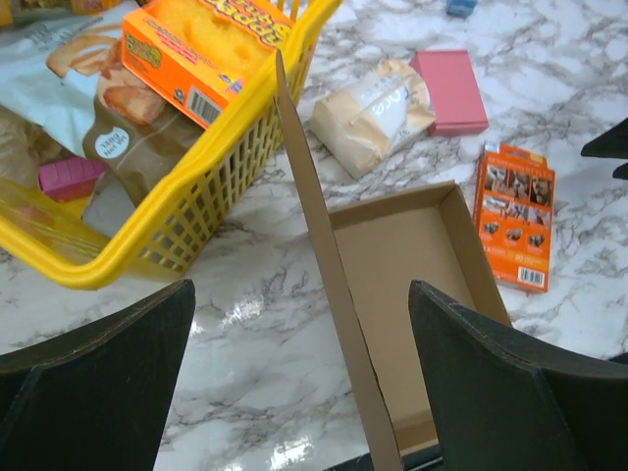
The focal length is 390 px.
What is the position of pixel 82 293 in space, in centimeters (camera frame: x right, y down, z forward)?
(-27.0, 6.2, 44.0)

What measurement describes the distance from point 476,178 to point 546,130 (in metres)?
0.15

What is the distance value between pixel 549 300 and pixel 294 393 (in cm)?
35.0

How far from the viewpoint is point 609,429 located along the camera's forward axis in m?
0.05

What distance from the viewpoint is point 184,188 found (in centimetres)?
24.4

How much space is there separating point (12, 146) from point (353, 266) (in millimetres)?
397

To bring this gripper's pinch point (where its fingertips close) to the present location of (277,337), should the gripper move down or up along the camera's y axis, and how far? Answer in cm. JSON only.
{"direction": "down", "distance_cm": 9.5}

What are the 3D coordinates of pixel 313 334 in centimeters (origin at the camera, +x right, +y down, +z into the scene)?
(-0.4, 11.1, 45.6)

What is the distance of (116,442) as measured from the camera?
9.2 centimetres

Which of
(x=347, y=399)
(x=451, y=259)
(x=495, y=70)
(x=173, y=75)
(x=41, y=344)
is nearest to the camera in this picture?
(x=41, y=344)

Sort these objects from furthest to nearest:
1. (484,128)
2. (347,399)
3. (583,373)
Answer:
(484,128)
(347,399)
(583,373)

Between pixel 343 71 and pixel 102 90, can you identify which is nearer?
pixel 102 90

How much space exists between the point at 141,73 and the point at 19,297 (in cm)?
30.9

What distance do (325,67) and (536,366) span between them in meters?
0.57

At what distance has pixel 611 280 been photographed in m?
0.52

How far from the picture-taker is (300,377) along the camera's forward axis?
0.44 metres

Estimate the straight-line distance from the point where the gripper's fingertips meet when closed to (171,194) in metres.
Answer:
0.13

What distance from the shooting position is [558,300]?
0.50 meters

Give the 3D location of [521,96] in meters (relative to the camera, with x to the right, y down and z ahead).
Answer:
(0.316, -0.221, 0.586)

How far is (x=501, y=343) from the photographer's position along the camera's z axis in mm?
83

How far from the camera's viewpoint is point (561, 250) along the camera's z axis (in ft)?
1.71

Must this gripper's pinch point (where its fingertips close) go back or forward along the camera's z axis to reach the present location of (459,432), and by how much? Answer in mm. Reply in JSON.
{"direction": "back", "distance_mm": 51}

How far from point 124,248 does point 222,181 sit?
0.16 meters

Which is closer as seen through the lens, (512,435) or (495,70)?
(512,435)

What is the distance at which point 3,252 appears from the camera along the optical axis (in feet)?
1.46

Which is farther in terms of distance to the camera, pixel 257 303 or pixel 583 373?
pixel 257 303

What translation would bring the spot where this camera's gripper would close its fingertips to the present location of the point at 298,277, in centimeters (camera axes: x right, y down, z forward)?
(-1.5, 2.7, 32.3)
